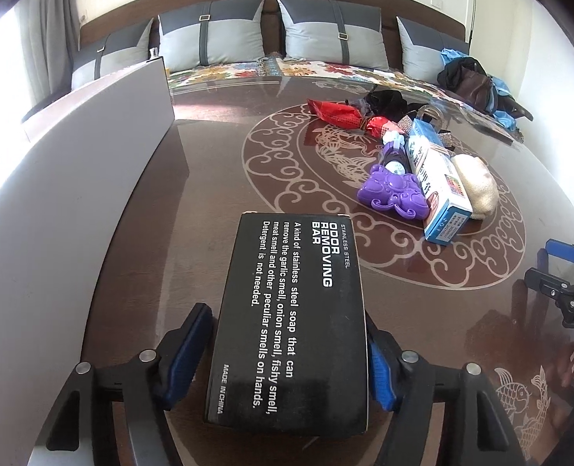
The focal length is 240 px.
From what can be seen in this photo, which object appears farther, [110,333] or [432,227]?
[432,227]

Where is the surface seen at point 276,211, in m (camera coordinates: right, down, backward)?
(-0.007, -0.015, -0.173)

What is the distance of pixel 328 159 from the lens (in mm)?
221

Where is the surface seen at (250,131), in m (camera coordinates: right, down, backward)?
(-0.041, -0.118, -0.258)

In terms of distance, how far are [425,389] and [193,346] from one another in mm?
90

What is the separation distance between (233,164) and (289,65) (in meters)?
0.93

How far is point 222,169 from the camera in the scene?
0.679 ft

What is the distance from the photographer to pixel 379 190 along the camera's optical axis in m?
0.17

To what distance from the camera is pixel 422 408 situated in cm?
4.7

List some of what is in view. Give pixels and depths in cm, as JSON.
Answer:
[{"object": "grey panel", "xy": [87, 152], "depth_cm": 11.7}, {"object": "purple plastic toy", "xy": [393, 191], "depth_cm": 16.5}, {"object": "round brown table", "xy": [213, 194], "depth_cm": 18.5}, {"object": "black box", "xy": [289, 319], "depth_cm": 9.3}, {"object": "blue-and-white carton", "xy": [438, 187], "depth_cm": 14.3}, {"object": "cream knitted cloth", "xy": [475, 184], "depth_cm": 15.9}]

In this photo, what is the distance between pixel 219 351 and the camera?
8.3 centimetres

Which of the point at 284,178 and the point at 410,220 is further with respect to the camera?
the point at 284,178

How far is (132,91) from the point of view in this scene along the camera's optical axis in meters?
0.17

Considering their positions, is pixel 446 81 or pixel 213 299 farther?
pixel 446 81

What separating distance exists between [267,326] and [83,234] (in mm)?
132

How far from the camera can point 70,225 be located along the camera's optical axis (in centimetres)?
10.2

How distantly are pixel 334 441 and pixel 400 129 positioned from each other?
0.28 meters

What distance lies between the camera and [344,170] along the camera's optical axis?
8.29 inches
